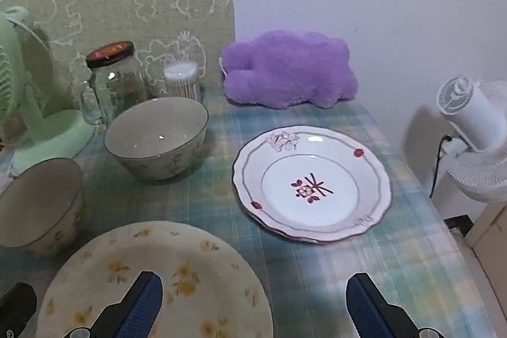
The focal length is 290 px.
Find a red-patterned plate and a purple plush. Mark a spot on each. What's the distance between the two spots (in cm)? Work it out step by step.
Red-patterned plate: pixel (311, 184), depth ≈ 33.3 cm
Purple plush: pixel (283, 69), depth ≈ 41.3 cm
Offset in the image plane ≈ 18.3 cm
Depth offset = 41.3 - 33.3 = 8.0 cm
Distance = √(offset in the image plane² + depth offset²) = √(18.3² + 8.0²) = 20.0 cm
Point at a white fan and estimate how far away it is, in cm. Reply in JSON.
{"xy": [476, 165], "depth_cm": 47.1}
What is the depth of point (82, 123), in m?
0.417
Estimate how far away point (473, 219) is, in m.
1.050
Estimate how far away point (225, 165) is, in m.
0.365
